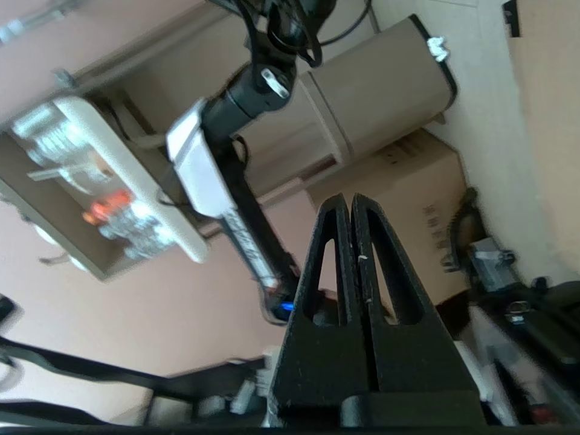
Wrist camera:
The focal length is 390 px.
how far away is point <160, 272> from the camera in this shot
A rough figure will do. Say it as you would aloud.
one hundred thirty-seven centimetres
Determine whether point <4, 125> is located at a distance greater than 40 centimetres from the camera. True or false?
true
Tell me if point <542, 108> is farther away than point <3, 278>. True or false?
false
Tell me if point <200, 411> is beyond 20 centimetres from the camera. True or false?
true
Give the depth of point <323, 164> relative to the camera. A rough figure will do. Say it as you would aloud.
one hundred twelve centimetres
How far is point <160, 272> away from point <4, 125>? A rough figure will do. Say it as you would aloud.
sixty-one centimetres
